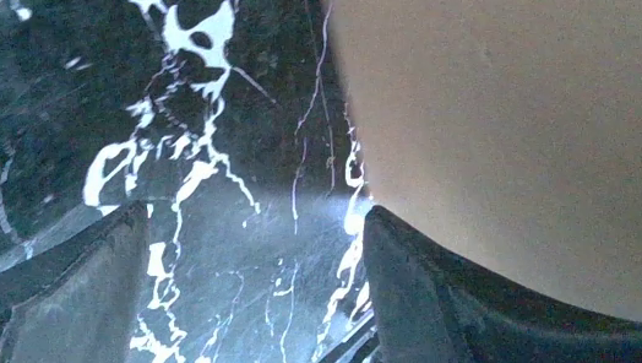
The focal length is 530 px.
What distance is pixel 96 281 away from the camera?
3.90 inches

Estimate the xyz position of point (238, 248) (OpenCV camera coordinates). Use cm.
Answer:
(-3.6, 2.8, 22.7)

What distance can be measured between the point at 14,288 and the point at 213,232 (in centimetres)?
12.6

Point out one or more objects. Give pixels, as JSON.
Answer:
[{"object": "cardboard", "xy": [586, 61]}]

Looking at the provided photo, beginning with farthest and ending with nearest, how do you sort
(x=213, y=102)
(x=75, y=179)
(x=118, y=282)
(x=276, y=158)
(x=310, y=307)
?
1. (x=310, y=307)
2. (x=276, y=158)
3. (x=213, y=102)
4. (x=75, y=179)
5. (x=118, y=282)

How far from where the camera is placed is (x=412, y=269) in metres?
0.105

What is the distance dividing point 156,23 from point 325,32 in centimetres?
8.2

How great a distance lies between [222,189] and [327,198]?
0.083 meters

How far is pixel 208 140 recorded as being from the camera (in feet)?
0.596

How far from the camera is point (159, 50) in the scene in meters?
0.148

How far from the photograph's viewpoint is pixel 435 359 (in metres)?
0.092

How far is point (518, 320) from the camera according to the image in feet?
0.238

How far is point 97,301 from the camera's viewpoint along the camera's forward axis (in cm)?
10.1

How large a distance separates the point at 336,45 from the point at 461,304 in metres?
0.155

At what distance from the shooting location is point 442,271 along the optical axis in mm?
97

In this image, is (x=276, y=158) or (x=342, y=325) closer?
(x=276, y=158)

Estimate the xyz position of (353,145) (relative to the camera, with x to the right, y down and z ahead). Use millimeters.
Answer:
(16, -18, 268)

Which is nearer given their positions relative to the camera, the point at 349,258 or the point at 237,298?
the point at 237,298
